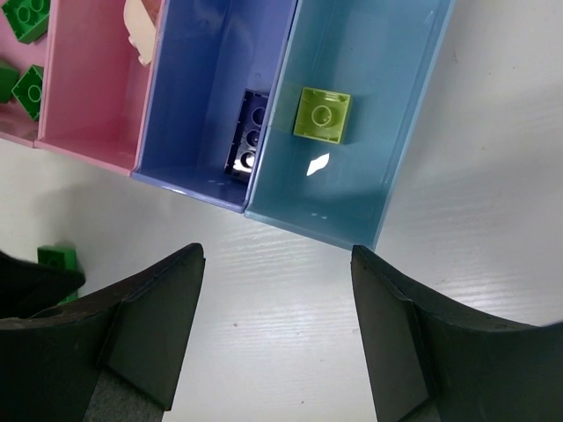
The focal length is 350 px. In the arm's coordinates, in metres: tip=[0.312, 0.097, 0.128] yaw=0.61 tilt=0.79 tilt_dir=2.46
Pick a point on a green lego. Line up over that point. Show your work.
Green lego: pixel (323, 109)
Going straight down, the gripper lands at: (297, 236)
Gap right in the image ≈ 0.003 m
Gap up in the image ≈ 0.075 m
Image right, in the arm's axes = (cos(yaw), sin(yaw)) = (cos(0.61), sin(0.61)) = (0.820, 0.573)
Image up, in the arm's axes = (-sin(yaw), cos(yaw)) = (-0.573, 0.820)
Move = gap right · image right + gap up · image up = 0.003 · (0.820, 0.573) + 0.075 · (-0.573, 0.820) = (-0.041, 0.063) m
Target = tip + move = (0.312, 0.097) + (-0.041, 0.063) = (0.271, 0.160) m
Length of the move = √((-0.041)² + 0.063²) = 0.075 m
Lined up to begin with (within 0.02 m)? 0.075 ≥ 0.02, so no
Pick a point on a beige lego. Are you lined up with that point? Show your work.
Beige lego: pixel (145, 24)
Going straight down, the gripper lands at: (297, 236)
Gap right in the image ≈ -0.116 m
Gap up in the image ≈ 0.134 m
Image right, in the arm's axes = (cos(yaw), sin(yaw)) = (cos(0.61), sin(0.61)) = (0.820, 0.573)
Image up, in the arm's axes = (-sin(yaw), cos(yaw)) = (-0.573, 0.820)
Move = gap right · image right + gap up · image up = -0.116 · (0.820, 0.573) + 0.134 · (-0.573, 0.820) = (-0.172, 0.043) m
Target = tip + move = (0.312, 0.097) + (-0.172, 0.043) = (0.140, 0.140) m
Length of the move = √((-0.172)² + 0.043²) = 0.177 m
Lined up (within 0.02 m)? 0.177 ≥ 0.02, so no
